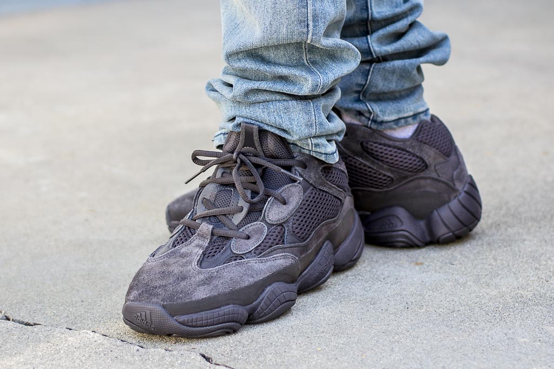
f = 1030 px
estimated depth of the rubber outsole at x=251, y=312 (inches) = 38.7
camera range to the sneaker tongue (inches) = 40.9
direct distance the cuffed jean hem at x=293, y=147–the mesh panel on sneaker at x=394, y=156 (inches) = 5.8
